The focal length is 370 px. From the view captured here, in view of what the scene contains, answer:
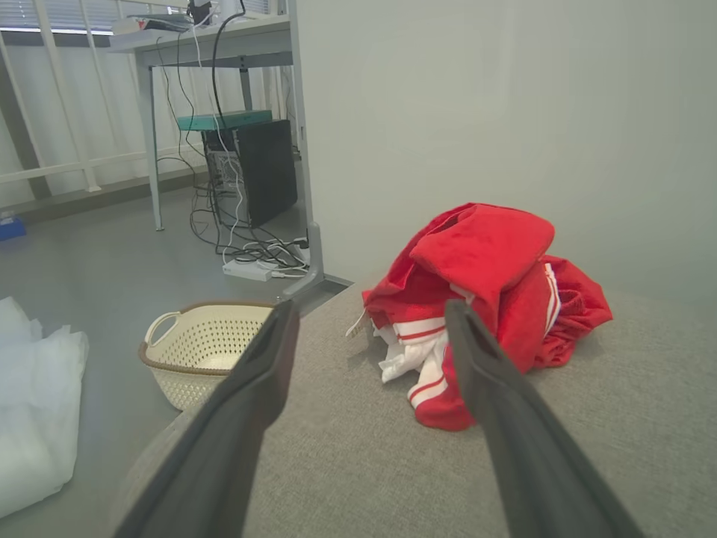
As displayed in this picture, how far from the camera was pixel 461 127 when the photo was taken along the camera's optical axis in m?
0.70

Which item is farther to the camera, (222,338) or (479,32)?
(222,338)

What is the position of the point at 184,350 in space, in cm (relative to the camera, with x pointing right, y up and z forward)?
(-34.5, -16.2, 74.8)

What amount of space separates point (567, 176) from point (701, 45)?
0.25 meters

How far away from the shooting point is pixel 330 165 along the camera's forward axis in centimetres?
89.4

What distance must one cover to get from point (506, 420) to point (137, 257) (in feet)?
5.09

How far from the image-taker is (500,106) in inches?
25.69

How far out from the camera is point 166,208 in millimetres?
1864

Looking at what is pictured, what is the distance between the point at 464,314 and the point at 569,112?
66.3cm

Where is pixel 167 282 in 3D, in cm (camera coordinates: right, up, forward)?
(-60.4, -4.2, 120.3)

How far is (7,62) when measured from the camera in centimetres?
137.1

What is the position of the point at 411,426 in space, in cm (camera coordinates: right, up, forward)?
(3.8, -11.1, 25.4)

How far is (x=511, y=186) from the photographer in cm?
69.5

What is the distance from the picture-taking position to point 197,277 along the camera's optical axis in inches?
47.68

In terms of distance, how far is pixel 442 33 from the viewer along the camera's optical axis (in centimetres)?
65.6

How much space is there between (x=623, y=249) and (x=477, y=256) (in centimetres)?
55.8

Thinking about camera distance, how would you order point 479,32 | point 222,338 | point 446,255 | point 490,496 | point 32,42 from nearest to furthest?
point 490,496, point 446,255, point 479,32, point 222,338, point 32,42

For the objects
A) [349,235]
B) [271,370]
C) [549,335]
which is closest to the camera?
[271,370]

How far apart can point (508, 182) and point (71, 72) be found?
180.2 cm

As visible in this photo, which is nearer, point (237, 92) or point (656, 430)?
point (656, 430)

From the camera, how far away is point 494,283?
0.23 m

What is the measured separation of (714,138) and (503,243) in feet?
1.77

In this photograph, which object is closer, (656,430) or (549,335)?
(656,430)
